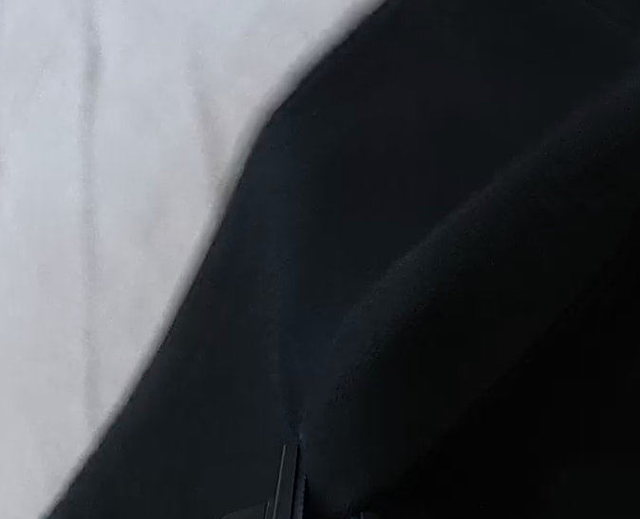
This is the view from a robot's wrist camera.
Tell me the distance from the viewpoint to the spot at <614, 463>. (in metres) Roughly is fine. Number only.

0.12

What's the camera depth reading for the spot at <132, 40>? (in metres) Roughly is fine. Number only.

0.28

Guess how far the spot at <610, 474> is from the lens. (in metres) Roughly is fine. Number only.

0.12

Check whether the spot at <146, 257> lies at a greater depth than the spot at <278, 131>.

yes

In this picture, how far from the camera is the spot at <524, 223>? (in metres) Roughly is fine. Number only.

0.12

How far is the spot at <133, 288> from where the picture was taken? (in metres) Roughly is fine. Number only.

0.25

